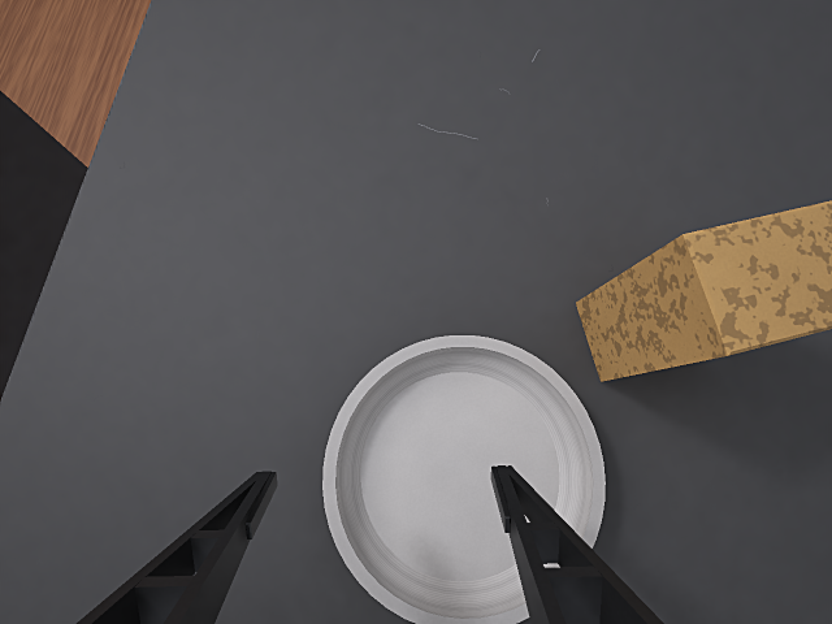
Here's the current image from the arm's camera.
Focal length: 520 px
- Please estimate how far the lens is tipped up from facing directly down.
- around 13 degrees
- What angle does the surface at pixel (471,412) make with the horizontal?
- around 0 degrees
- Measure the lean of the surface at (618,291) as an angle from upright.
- around 0 degrees
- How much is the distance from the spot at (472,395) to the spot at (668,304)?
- around 8cm
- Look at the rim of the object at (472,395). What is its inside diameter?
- around 9cm
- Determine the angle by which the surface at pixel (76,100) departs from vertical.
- around 90 degrees
